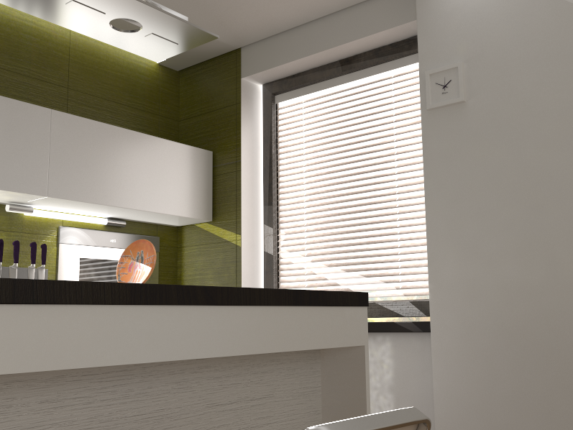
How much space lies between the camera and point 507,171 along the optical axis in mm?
2611

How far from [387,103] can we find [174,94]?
1.51 metres

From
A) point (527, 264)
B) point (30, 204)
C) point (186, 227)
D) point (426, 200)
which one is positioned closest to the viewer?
point (527, 264)

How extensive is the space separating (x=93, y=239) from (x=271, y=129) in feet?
3.98

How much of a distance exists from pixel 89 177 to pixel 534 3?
222 centimetres

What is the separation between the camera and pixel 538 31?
8.51 ft

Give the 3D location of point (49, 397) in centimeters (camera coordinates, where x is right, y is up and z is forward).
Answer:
(-59, -45, 160)

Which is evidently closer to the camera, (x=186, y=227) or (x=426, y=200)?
(x=426, y=200)

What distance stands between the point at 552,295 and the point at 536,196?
398 millimetres

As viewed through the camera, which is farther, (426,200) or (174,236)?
(174,236)

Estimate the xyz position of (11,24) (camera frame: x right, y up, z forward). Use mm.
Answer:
(-1426, 988, 3389)

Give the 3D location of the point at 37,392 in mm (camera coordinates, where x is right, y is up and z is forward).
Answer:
(-609, -435, 1580)

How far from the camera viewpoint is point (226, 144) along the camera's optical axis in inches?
153

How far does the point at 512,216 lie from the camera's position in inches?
101

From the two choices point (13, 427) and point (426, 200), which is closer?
point (13, 427)

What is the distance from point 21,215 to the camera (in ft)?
10.8

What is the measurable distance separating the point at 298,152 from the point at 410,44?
9.26 m

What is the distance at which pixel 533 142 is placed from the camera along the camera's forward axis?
2554mm

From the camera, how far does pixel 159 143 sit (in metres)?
3.62

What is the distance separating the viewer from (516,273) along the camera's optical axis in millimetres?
2536

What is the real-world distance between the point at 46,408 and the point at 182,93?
2908 millimetres

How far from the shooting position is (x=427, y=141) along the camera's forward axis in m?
2.87

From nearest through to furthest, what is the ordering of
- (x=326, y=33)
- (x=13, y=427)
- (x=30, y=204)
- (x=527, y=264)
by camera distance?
(x=13, y=427) < (x=527, y=264) < (x=30, y=204) < (x=326, y=33)
